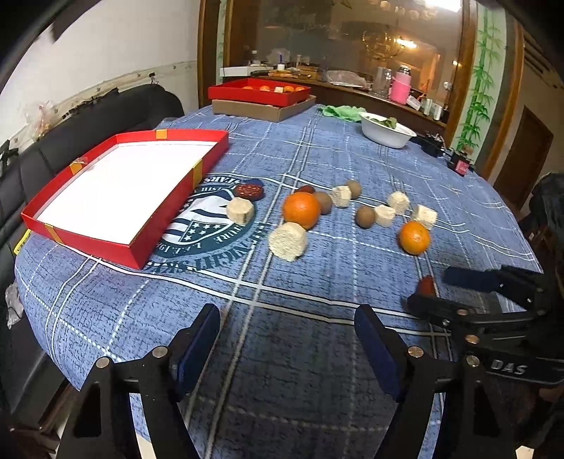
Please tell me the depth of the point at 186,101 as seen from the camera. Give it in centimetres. 121.6cm
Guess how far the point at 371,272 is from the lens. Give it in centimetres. 17.4cm
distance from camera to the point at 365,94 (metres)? 0.694m
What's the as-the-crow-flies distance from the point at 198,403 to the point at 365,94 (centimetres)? 102.9cm
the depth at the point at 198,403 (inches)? 3.6in
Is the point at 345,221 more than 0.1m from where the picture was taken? Yes
